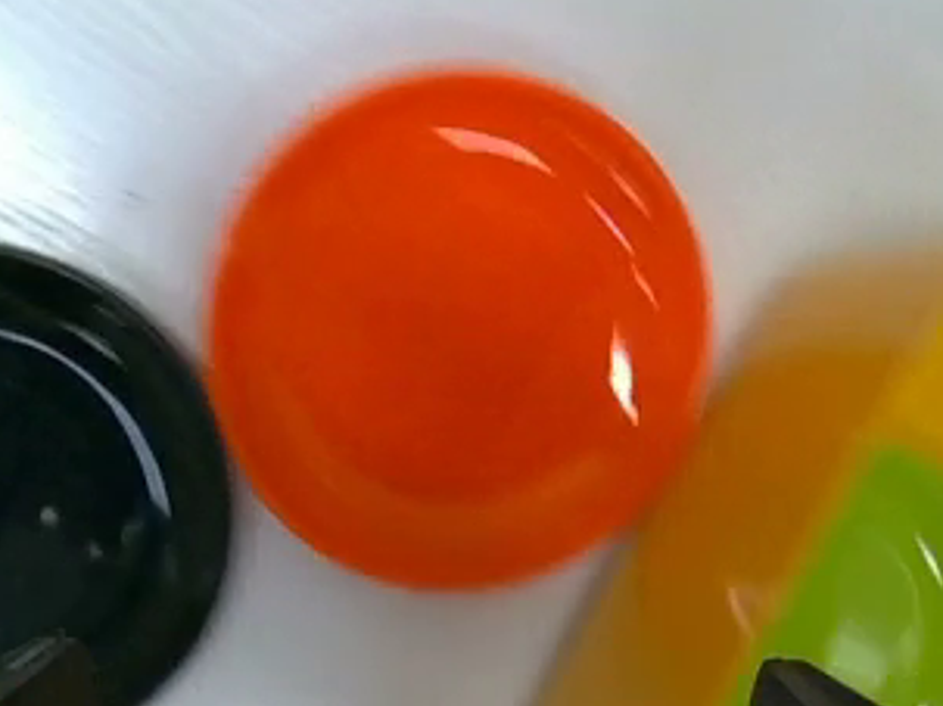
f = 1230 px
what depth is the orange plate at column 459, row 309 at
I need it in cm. 36.5 cm
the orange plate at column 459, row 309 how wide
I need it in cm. 14.9 cm
